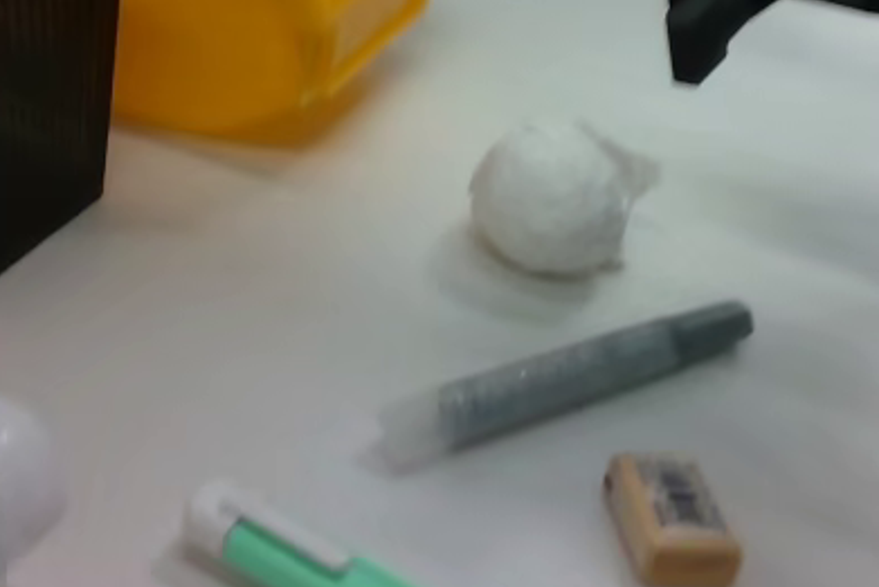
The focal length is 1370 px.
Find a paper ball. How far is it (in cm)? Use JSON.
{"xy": [554, 199], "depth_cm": 40.7}
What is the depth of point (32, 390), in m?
0.333
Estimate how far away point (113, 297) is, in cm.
37.6
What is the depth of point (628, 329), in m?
0.386
